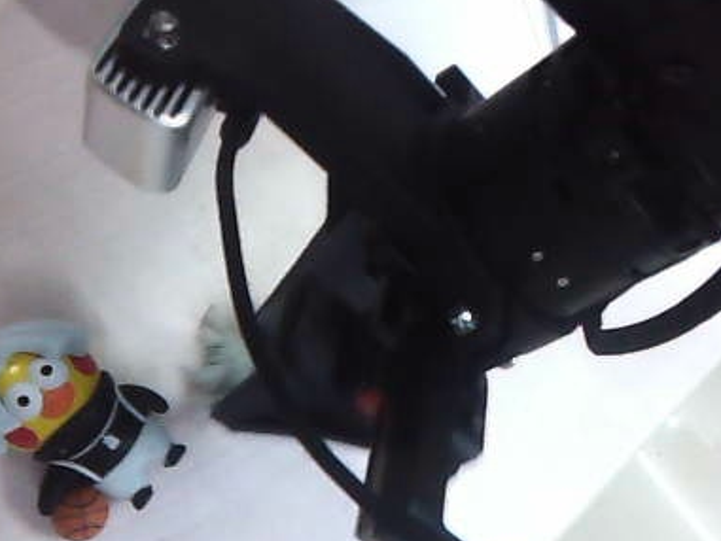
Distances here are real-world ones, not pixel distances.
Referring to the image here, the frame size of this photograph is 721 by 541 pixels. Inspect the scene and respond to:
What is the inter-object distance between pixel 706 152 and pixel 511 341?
0.187ft

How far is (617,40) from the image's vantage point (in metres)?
0.146

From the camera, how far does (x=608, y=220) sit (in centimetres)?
16.5

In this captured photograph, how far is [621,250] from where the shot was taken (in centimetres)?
16.7

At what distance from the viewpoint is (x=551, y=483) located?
1.037ft

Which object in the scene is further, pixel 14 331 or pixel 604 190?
pixel 14 331

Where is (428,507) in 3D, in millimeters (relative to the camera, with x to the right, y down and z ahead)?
(14, 49, 173)

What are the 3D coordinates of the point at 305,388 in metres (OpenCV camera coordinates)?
(-0.013, 0.027, 0.197)

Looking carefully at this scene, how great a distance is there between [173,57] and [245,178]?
0.505 feet

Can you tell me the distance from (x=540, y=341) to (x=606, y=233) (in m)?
0.033

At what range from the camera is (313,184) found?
33.3 cm

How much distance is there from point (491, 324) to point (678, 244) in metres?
0.041

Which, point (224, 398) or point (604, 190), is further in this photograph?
point (224, 398)

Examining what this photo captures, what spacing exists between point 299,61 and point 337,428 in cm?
8.3

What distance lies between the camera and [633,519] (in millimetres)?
1186

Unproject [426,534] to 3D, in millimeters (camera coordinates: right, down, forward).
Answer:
(13, 54, 171)

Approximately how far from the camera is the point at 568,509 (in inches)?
12.36

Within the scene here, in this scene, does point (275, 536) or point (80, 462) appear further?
point (275, 536)

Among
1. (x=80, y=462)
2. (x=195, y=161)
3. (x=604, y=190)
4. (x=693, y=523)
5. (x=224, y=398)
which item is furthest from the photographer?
(x=693, y=523)

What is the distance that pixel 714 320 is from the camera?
38.3 cm

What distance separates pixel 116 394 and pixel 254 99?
0.110 metres

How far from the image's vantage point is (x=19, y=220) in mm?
282

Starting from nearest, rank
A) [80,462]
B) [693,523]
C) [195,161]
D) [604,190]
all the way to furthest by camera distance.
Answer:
[604,190], [80,462], [195,161], [693,523]
